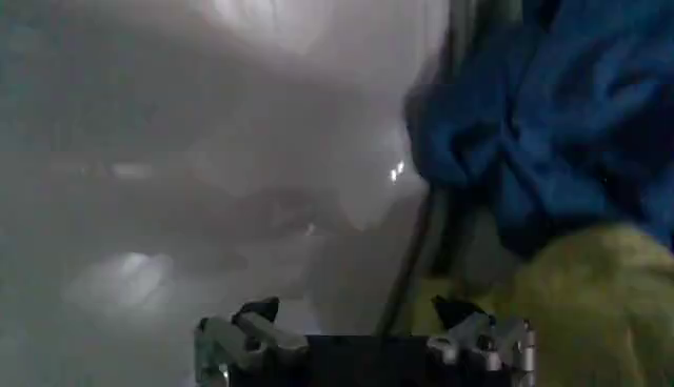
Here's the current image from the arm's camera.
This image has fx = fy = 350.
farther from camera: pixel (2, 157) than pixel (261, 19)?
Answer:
no
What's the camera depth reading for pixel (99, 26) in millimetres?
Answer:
approximately 129mm
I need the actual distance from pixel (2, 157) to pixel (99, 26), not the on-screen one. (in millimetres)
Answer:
approximately 59mm
